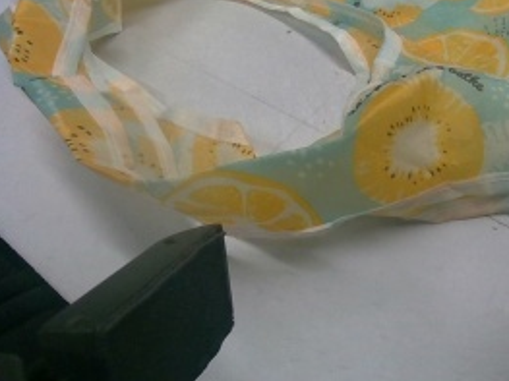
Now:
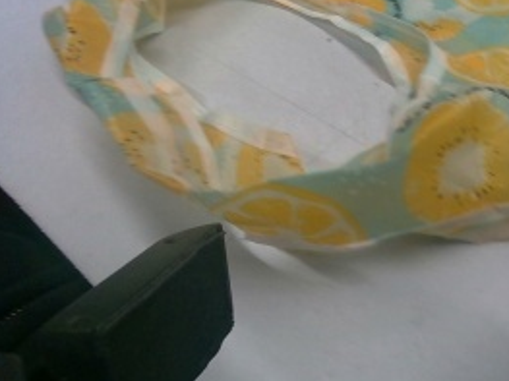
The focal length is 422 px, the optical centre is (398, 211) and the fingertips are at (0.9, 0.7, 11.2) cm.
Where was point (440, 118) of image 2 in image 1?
[388, 98]
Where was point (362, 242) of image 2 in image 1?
[318, 226]
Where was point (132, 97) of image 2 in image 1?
[80, 94]
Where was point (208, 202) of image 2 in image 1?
[156, 192]
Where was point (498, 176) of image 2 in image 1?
[451, 154]
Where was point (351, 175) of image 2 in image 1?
[298, 157]
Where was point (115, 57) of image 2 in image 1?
[67, 56]
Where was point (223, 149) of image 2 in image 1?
[179, 143]
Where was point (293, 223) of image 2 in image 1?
[245, 210]
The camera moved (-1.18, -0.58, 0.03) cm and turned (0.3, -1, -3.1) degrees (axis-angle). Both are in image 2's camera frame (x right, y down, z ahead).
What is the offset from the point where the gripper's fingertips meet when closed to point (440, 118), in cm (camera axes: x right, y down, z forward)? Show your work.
In image 1: (388, 98)
Lens distortion: small
Corrected for the turn = (388, 98) rotated by (-0.3, 1, 3.1) degrees = (401, 100)
Parallax in x = 401 - 440 = -39 px
Pixels from centre = 401 - 398 = 3 px
Depth = (focal length * move right - pixels from centre * move ahead) / parallax = (422 * (-1.18) - 3 * 0.03) / (-39) = (-497.96 - 0.09) / (-39) = -498.05 / (-39) = 12.8 cm
Right of the camera = (x - centre x) * depth / focal length = (440 - 398) * 12.8 / 422 = 1.3 cm
Down from the camera = (y - centre y) * depth / focal length = (118 - 211) * 12.8 / 422 = -2.8 cm
From the fingertips = (right, down, depth) - fingertips = (1.3, -2.8, 12.8) - (0.9, 0.7, 11.2) = (0.4, -3.5, 1.6) cm
Would the fingertips close on that exact spot? no
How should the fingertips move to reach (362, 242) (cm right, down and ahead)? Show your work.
In image 1: (318, 226)
Lens distortion: small
Corrected for the turn = (318, 226) rotated by (-0.3, 1, 3.1) degrees = (325, 224)
Parallax in x = 325 - 362 = -37 px
Pixels from centre = 325 - 398 = -73 px
Depth = (focal length * move right - pixels from centre * move ahead) / parallax = (422 * (-1.18) - (-73) * 0.03) / (-37) = (-497.96 - (-2.19)) / (-37) = -495.77 / (-37) = 13.4 cm
Right of the camera = (x - centre x) * depth / focal length = (362 - 398) * 13.4 / 422 = -1.1 cm
Down from the camera = (y - centre y) * depth / focal length = (242 - 211) * 13.4 / 422 = 1.0 cm
From the fingertips = (right, down, depth) - fingertips = (-1.1, 1.0, 13.4) - (0.9, 0.7, 11.2) = (-2.0, 0.3, 2.2) cm
Would the fingertips close on that exact spot? no
